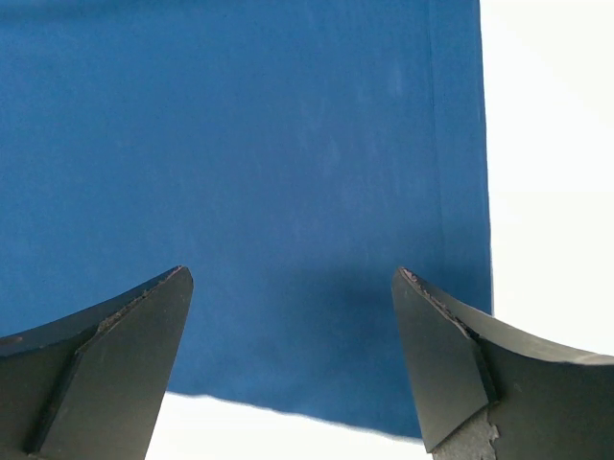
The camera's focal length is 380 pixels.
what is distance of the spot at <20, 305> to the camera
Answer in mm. 326 mm
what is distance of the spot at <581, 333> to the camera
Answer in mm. 207 mm
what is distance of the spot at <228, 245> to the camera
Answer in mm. 261 mm
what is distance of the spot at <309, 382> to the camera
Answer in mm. 257 mm
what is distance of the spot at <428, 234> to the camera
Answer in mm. 222 mm
